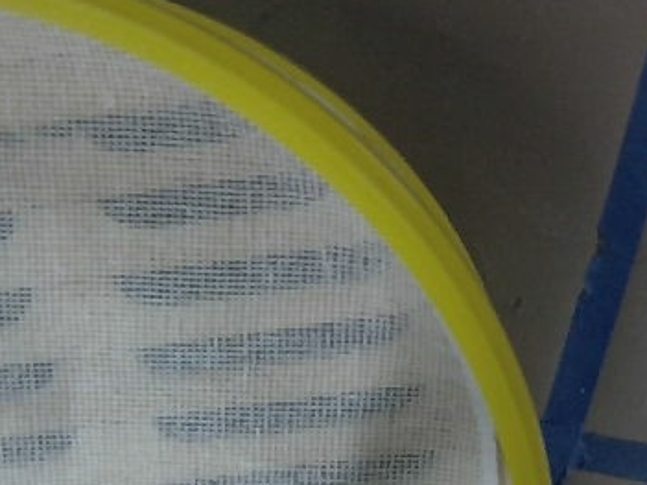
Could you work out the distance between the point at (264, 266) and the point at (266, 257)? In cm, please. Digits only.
0.2

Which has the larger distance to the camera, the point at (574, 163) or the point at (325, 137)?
point at (574, 163)

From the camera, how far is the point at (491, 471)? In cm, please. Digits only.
16.8

